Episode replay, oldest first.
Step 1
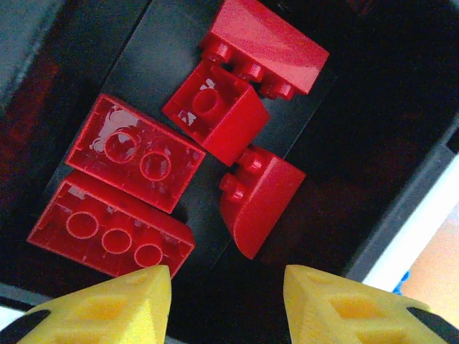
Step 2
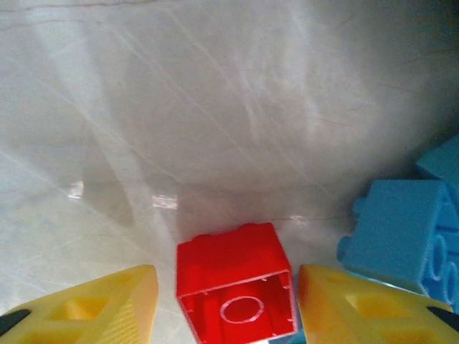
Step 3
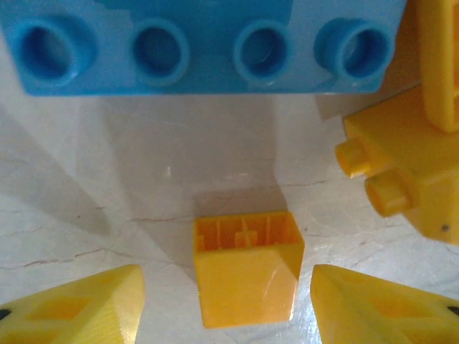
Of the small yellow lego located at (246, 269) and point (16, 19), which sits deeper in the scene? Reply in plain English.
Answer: Between the small yellow lego located at (246, 269) and point (16, 19), the greater distance from the camera belongs to the small yellow lego located at (246, 269).
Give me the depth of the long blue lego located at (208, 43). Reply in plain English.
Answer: From the lens, the long blue lego located at (208, 43) is about 1.7 inches away.
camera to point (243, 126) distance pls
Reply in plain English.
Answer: Point (243, 126) is at a depth of 2.9 inches.
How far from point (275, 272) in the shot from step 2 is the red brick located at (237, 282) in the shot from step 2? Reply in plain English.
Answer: Taking depth into account, the red brick located at (237, 282) in the shot from step 2 and point (275, 272) in the shot from step 2 are 0.4 inches apart.
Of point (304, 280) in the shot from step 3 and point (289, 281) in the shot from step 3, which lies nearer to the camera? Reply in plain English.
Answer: Of the two, point (304, 280) in the shot from step 3 and point (289, 281) in the shot from step 3, the one nearest the camera is point (289, 281) in the shot from step 3.
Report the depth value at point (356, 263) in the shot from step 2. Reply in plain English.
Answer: The camera sees point (356, 263) in the shot from step 2 at a depth of 3.2 inches.
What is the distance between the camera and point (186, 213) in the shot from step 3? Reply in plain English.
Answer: The camera is separated from point (186, 213) in the shot from step 3 by 3.5 inches.
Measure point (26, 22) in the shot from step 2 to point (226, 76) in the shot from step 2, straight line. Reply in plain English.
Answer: Measured in 3D, the distance from point (26, 22) in the shot from step 2 to point (226, 76) in the shot from step 2 is 1.8 inches.
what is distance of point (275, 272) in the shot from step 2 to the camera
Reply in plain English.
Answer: The depth of point (275, 272) in the shot from step 2 is 2.9 inches.
